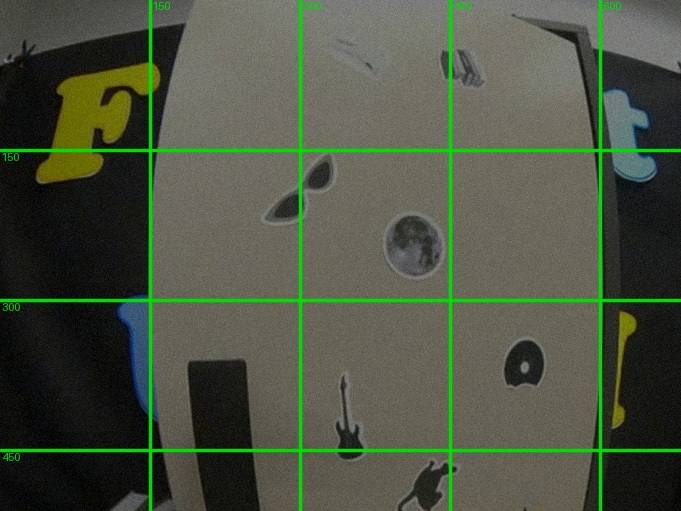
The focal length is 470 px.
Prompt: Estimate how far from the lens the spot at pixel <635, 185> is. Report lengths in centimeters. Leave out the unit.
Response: 105.4

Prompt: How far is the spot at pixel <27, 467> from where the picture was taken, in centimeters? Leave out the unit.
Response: 68.2

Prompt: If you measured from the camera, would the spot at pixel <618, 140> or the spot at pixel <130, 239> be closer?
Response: spot at pixel <130, 239>

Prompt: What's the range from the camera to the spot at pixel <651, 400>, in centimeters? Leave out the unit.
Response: 97.3

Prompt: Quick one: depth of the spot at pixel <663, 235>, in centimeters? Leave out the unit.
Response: 103.3

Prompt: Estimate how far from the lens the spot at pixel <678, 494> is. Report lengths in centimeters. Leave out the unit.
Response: 92.9

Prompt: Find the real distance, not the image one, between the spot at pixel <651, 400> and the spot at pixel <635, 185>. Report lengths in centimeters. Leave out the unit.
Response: 66.1

